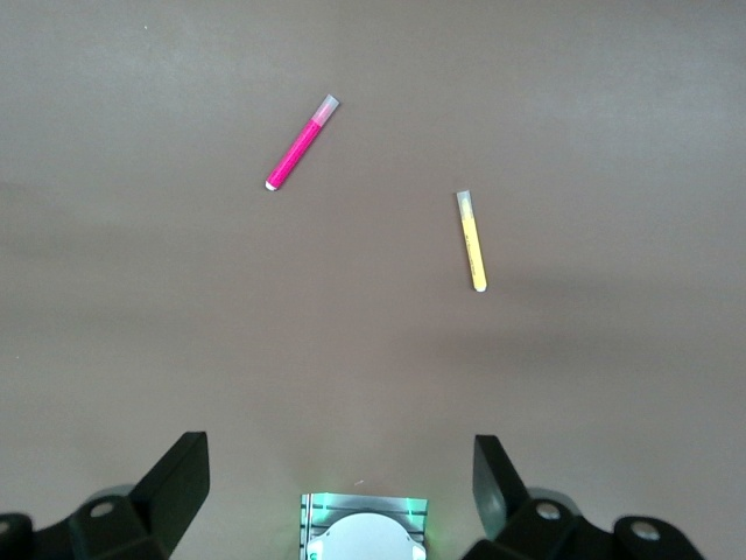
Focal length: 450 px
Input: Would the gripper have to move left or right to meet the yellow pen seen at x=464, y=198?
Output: Right, judging by the image.
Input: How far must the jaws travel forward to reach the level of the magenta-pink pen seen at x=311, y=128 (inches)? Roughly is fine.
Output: About 16 inches.
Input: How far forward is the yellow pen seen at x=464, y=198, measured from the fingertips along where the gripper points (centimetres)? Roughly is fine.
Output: Estimated 42 centimetres.
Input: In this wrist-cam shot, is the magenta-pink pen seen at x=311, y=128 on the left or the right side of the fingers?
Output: Left, as far as I can tell.
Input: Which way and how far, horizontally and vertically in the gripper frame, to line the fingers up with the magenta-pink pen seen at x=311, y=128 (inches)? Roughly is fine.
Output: Move 2 inches left and 8 inches up.
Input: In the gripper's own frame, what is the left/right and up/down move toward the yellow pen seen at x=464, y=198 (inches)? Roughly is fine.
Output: You'd move 5 inches right and 5 inches up.
